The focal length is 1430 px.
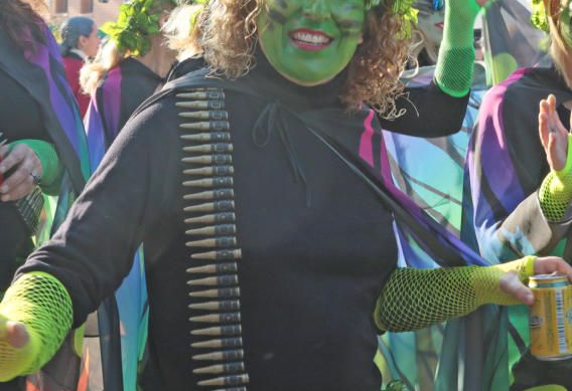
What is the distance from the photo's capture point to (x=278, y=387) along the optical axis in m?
2.98

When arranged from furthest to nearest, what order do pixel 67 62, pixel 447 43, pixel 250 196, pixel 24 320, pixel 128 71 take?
1. pixel 67 62
2. pixel 128 71
3. pixel 447 43
4. pixel 250 196
5. pixel 24 320

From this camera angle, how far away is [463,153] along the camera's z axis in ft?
17.4

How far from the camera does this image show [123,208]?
2.87m

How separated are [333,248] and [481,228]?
93 centimetres

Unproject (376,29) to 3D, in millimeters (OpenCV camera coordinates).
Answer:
(210, -388, 3333)

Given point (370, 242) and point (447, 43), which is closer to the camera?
point (370, 242)

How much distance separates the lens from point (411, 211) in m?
3.26

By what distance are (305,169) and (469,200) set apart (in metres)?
1.24

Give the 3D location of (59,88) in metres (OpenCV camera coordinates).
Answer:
(-0.71, -0.34, 4.53)

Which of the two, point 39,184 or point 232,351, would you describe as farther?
point 39,184

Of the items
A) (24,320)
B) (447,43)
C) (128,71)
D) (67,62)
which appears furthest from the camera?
(67,62)

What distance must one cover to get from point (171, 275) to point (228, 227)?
17cm

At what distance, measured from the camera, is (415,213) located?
10.7 ft

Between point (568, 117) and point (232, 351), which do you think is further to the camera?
point (568, 117)

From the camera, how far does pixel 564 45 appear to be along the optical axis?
4.01m

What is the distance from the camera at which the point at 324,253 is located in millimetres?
3002

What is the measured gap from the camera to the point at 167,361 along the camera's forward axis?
3.04 m

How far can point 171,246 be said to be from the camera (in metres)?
2.98

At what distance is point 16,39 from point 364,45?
4.96 feet

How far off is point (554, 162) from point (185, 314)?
1.10 m

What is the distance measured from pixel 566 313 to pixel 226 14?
104 cm

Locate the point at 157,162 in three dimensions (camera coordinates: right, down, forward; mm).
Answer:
(-263, -68, 2958)
